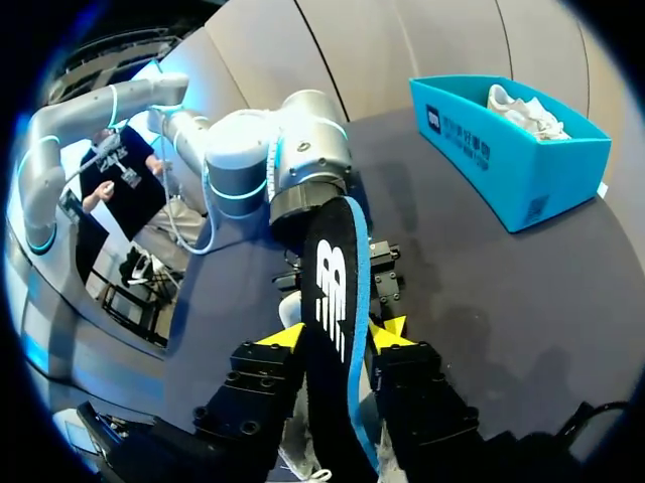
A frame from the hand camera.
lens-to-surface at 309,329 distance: 11.1 cm
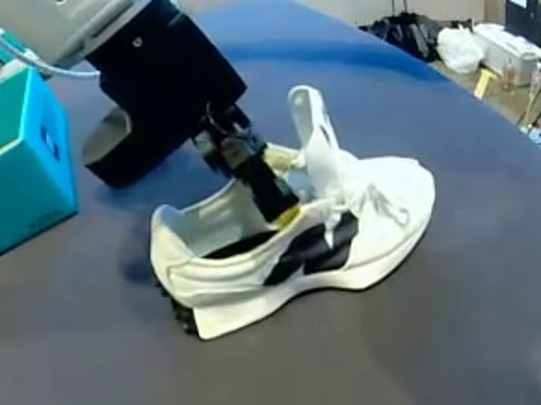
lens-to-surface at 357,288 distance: 36.1 cm
